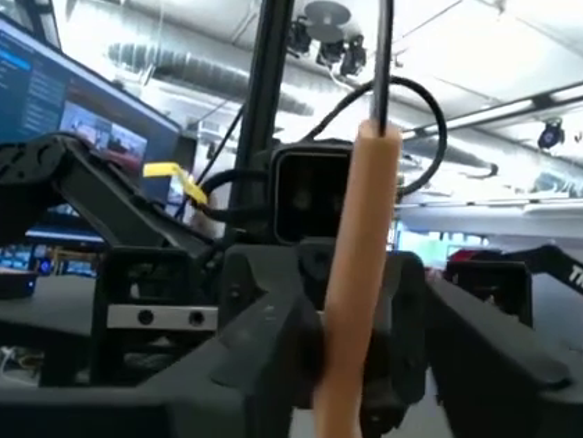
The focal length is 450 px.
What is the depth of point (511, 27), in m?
3.305
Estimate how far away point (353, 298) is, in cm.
10.1
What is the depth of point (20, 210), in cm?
40.2
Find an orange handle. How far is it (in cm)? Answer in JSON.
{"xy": [367, 210], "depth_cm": 9.6}
